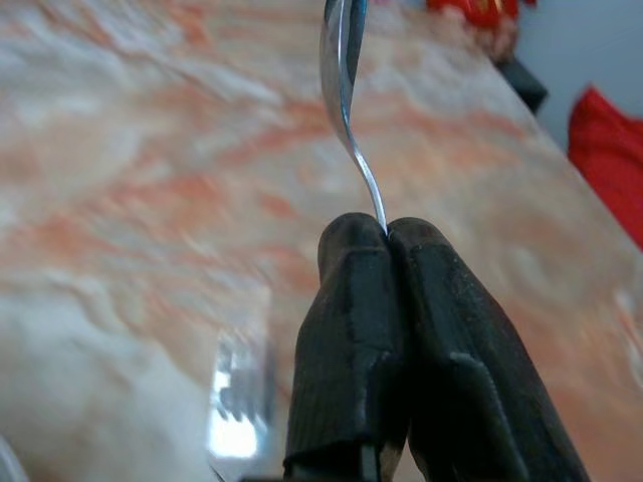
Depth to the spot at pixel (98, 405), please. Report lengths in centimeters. It's 15.8cm away.
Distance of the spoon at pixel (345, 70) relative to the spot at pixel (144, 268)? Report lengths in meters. 0.153m or so.
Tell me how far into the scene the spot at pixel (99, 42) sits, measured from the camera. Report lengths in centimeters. 38.1cm or so.
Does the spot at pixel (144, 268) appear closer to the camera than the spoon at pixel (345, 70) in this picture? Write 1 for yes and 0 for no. 0
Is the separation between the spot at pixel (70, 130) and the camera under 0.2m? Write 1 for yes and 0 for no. 0
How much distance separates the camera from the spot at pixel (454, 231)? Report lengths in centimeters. It's about 27.1cm away.
